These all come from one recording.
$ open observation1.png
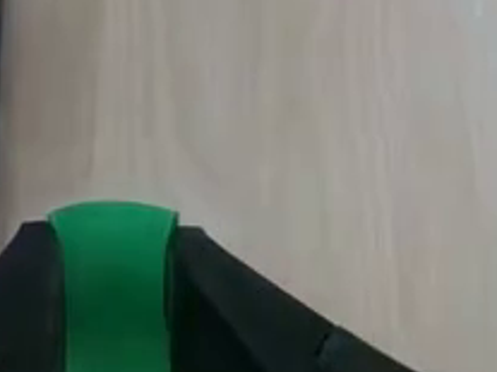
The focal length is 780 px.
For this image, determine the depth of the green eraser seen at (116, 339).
10.3 cm
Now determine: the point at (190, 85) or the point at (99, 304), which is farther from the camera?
the point at (190, 85)
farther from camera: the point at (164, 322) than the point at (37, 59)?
no
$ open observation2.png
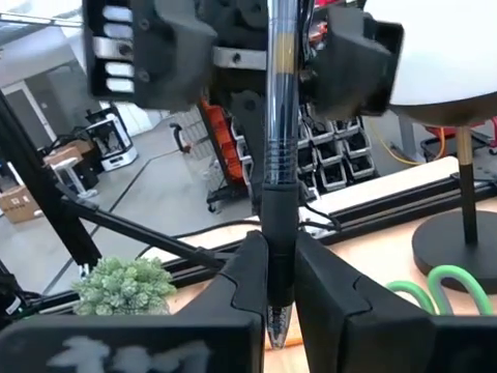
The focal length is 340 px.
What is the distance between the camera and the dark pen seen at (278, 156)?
10.0 cm
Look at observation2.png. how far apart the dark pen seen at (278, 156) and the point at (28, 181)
56.3 cm
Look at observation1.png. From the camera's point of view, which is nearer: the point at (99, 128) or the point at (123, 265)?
the point at (123, 265)
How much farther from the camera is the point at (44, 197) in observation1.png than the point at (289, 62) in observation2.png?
14.2 cm
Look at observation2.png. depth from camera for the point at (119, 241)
292.7 cm
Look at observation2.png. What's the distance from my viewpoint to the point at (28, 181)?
53.1 cm
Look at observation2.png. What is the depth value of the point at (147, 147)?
543.0 cm
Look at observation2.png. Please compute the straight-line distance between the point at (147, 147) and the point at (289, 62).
561.6 cm
